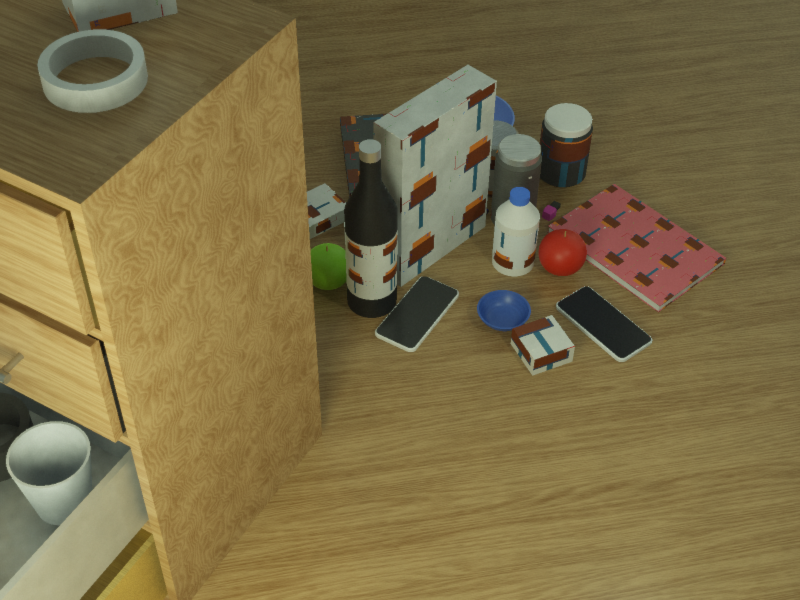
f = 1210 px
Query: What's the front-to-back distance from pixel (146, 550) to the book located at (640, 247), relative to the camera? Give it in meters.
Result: roughly 0.53 m
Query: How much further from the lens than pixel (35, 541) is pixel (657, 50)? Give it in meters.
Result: roughly 0.97 m
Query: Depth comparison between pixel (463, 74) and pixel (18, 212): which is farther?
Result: pixel (463, 74)
